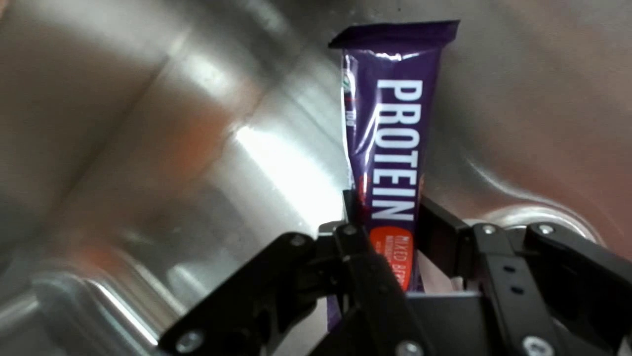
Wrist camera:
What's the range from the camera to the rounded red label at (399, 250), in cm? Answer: It's roughly 14.6 cm from the lens.
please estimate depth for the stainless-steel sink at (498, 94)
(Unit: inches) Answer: Somewhere near 6.3 in.
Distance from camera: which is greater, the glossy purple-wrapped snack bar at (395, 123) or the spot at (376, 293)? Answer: The glossy purple-wrapped snack bar at (395, 123) is the more distant one.
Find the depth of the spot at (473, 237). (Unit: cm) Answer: Close to 12.0 cm.
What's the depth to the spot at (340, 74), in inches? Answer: The depth is 6.8 in.
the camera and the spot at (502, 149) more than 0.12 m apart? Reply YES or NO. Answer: YES
